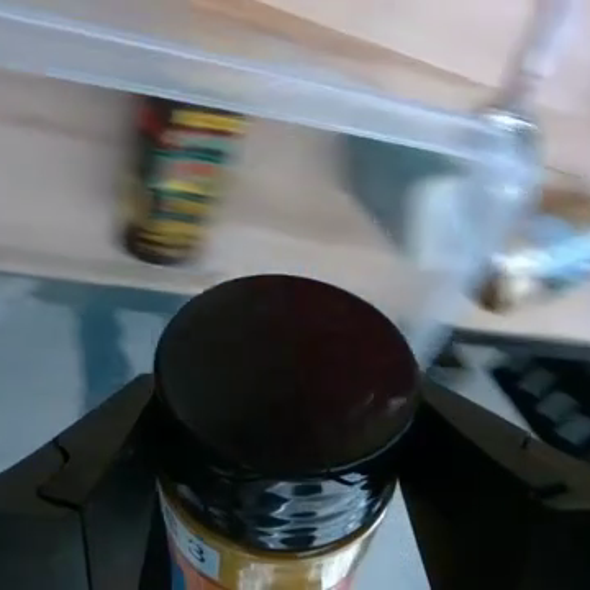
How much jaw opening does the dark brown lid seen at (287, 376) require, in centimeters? 4.1 cm
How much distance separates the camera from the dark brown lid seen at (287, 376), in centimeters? 8.3 cm
